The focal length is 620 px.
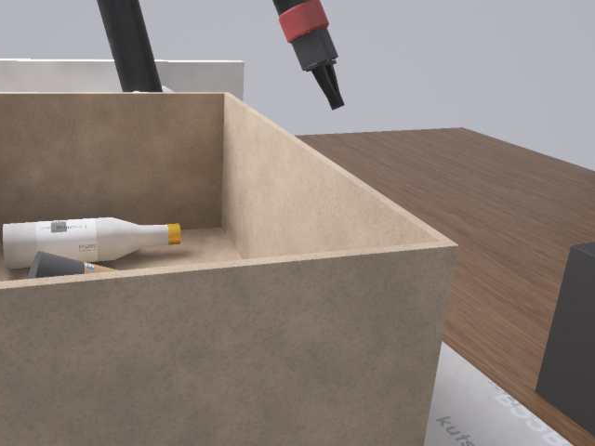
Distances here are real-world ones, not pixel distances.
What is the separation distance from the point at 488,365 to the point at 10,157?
6.590 feet

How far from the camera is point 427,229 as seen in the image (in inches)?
17.61

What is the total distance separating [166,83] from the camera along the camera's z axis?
115.9 cm

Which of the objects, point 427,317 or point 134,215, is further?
point 134,215

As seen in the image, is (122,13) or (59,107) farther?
(122,13)

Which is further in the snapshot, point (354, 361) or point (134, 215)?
point (134, 215)

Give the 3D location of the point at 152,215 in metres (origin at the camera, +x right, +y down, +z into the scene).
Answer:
(-0.225, -0.012, 0.959)

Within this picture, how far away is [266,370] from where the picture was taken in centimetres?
40.3

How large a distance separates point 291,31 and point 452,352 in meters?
0.539

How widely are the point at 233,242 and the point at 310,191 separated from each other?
1.063 feet

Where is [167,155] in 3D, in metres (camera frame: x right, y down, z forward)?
(-0.197, -0.102, 0.933)

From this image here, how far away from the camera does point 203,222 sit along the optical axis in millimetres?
994

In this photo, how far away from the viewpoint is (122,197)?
931 millimetres

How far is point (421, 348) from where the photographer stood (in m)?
0.446

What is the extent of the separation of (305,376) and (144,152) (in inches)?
23.29

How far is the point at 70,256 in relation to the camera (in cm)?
81.7

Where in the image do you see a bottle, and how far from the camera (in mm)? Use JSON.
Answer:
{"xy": [82, 239], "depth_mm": 816}

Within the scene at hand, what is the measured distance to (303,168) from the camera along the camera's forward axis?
2.146ft
